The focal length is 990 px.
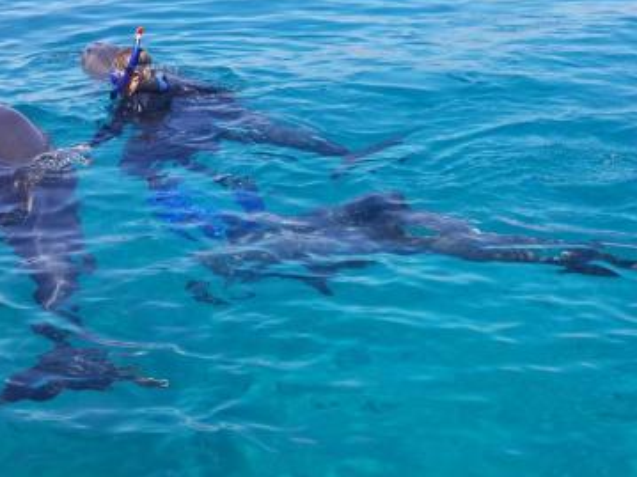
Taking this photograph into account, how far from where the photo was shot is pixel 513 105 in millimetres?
12652

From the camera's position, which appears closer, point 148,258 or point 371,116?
point 148,258

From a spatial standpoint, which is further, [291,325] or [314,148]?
[314,148]

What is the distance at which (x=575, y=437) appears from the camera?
6.88 meters

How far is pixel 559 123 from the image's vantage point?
1207cm

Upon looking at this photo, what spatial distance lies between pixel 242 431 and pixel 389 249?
2.86 metres

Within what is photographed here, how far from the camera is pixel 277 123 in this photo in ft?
39.7

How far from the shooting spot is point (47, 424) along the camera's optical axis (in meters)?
6.84

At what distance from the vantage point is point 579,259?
29.4 feet

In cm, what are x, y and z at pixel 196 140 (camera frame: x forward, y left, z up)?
(1160, 144, 115)

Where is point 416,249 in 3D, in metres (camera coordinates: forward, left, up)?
(9.16, -0.88, -0.10)

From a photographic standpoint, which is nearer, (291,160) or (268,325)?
(268,325)

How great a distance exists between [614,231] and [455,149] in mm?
2423

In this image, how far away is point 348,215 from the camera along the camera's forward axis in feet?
31.3

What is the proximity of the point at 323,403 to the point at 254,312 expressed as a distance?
4.38 feet

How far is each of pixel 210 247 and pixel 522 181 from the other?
137 inches

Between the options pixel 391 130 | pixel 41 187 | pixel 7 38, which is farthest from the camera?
pixel 7 38

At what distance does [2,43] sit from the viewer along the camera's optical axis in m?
16.2

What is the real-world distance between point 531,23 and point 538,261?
8076mm

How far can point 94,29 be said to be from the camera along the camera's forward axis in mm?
16816

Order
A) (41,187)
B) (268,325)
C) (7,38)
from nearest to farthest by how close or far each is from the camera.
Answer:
(268,325) → (41,187) → (7,38)

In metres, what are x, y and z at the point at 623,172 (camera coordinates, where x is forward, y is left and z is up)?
(10.72, -3.19, 0.69)

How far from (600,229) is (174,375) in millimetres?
4409
